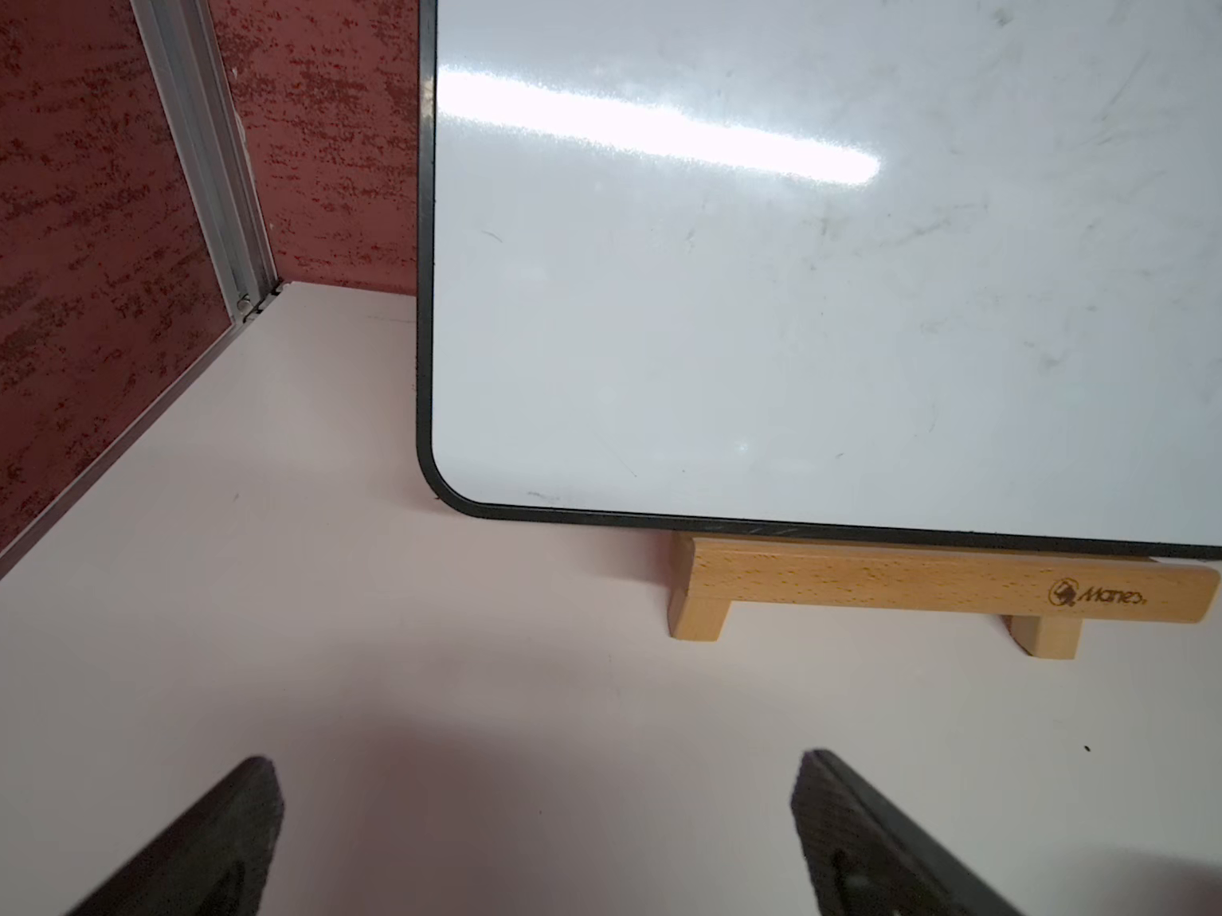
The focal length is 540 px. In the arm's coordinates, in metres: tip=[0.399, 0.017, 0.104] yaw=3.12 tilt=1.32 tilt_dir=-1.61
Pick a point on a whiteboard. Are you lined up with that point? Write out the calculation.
Whiteboard: pixel (854, 270)
Spot straight below the gripper: (511, 912)
Error right in the image ≈ 0.102 m
Error up in the image ≈ 0.136 m
Image right, in the arm's axes = (cos(yaw), sin(yaw)) = (cos(3.12), sin(3.12)) = (-1.000, 0.022)
Image up, in the arm's axes = (-sin(yaw), cos(yaw)) = (-0.022, -1.000)
Move = error right × image right + error up × image up = 0.102 × (-1.000, 0.022) + 0.136 × (-0.022, -1.000) = (-0.105, -0.134) m
New position = tip + move = (0.399, 0.017) + (-0.105, -0.134) = (0.294, -0.117) m
Distance to move = √((-0.105)² + (-0.134)²) = 0.170 m
Lined up (within 0.02 m)? 0.170 ≥ 0.02, so no
